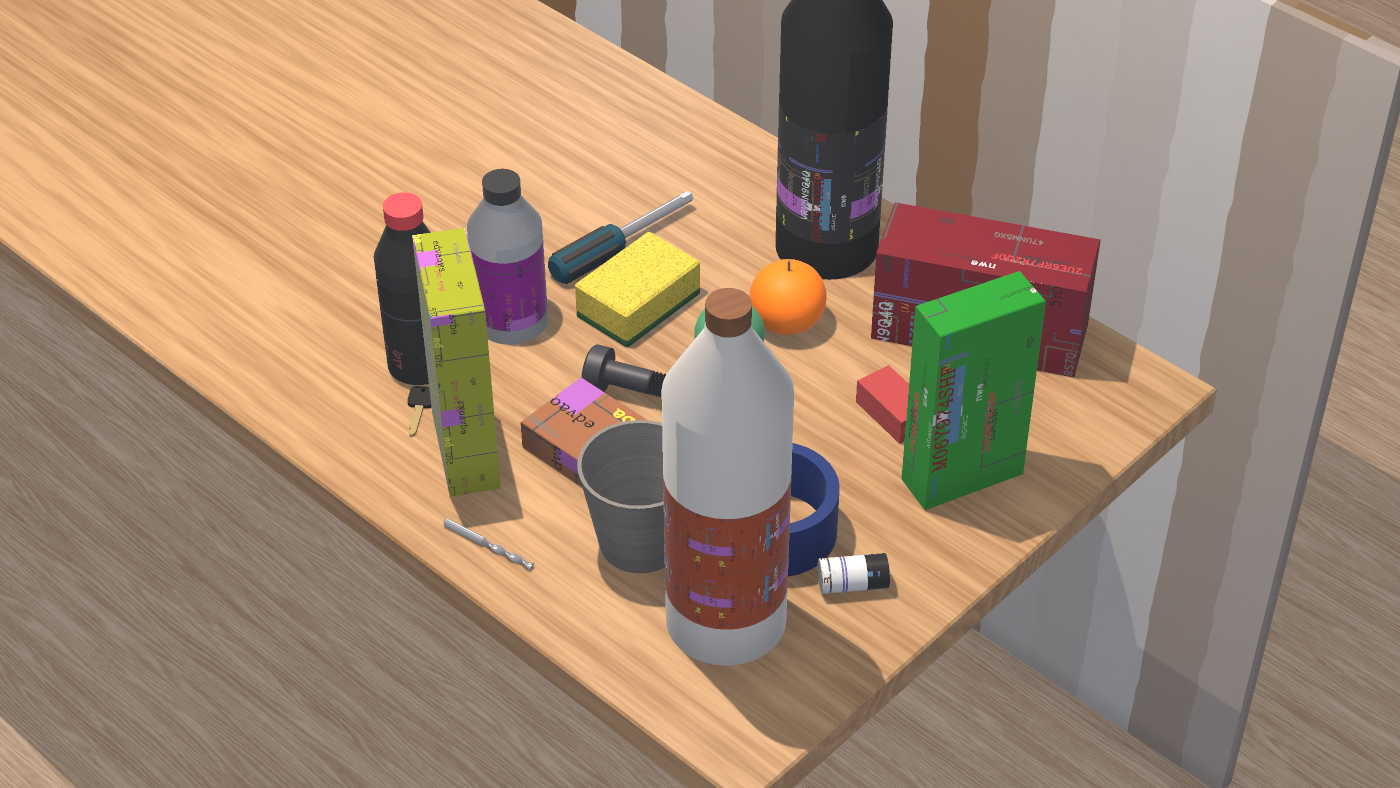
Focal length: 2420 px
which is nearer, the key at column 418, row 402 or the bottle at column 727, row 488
The bottle

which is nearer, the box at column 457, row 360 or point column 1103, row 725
The box at column 457, row 360

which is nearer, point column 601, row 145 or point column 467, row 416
Point column 467, row 416

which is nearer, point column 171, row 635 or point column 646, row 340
Point column 646, row 340

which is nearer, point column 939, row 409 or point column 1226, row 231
Point column 939, row 409

